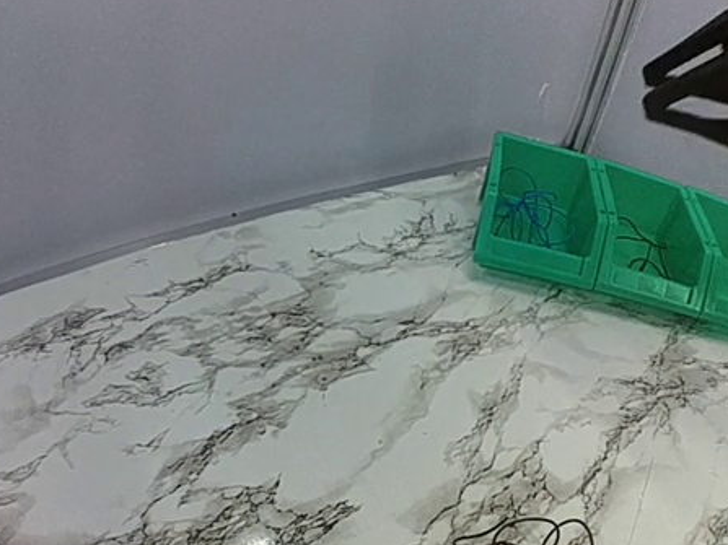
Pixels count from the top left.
**The spot at pixel x=150, y=23 and the spot at pixel x=77, y=225: how much farther off is the second one? Roughly is fine.**
3 in

**which of the spot at pixel x=554, y=137 and the spot at pixel x=197, y=142 does the camera see from farther away
[a] the spot at pixel x=197, y=142 [b] the spot at pixel x=554, y=137**
b

**What's the distance from my viewpoint to the spot at pixel x=603, y=228?
[a] 19 in [b] 10 in**
a

**Is the spot at pixel x=127, y=113 more distant from the camera than 40 in?
[a] Yes [b] No**
b

**What's the depth to the spot at pixel x=717, y=457?
[a] 15 in [b] 33 in [c] 7 in**
a

**Judging from the image, how far is the spot at pixel x=717, y=457 from the spot at pixel x=77, y=225?
[a] 25 in [b] 49 in**
a

